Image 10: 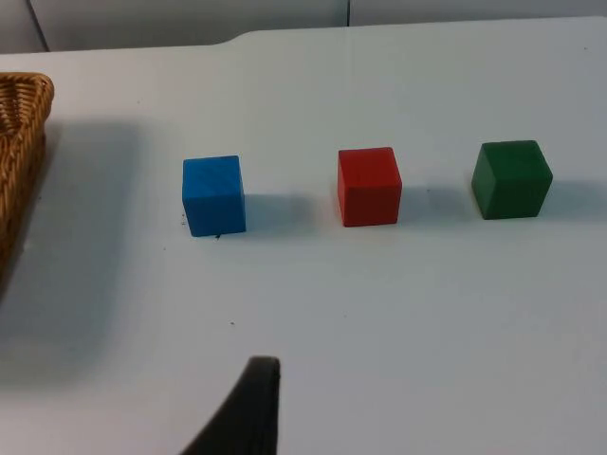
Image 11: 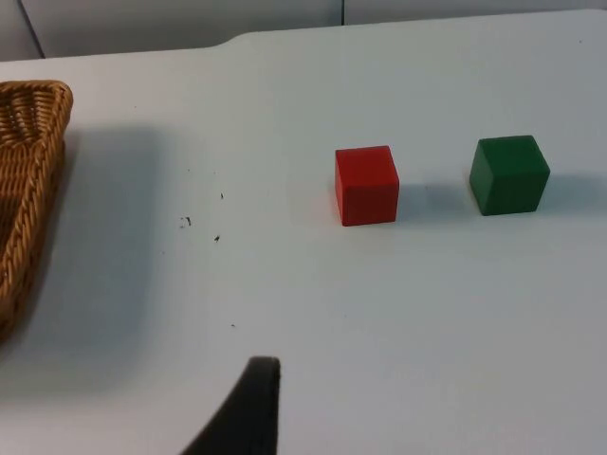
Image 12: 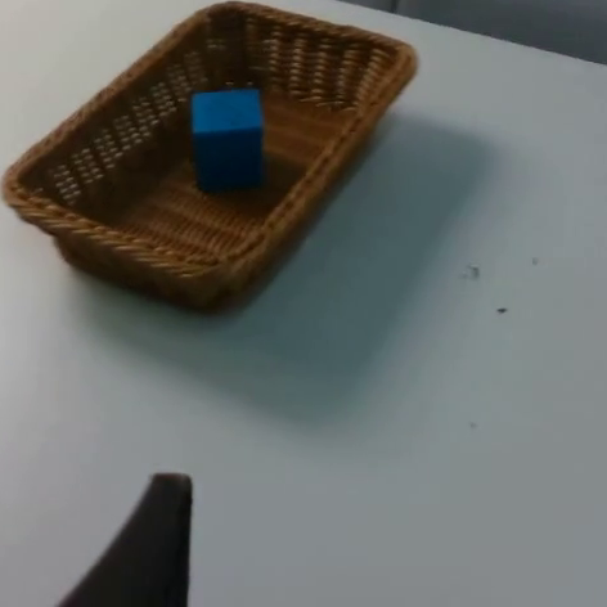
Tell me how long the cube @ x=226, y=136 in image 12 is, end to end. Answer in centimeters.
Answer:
About 7.2 centimeters
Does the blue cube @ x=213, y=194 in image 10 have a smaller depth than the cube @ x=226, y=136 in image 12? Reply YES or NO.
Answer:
YES
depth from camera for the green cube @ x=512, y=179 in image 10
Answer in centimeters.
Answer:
About 47.2 centimeters
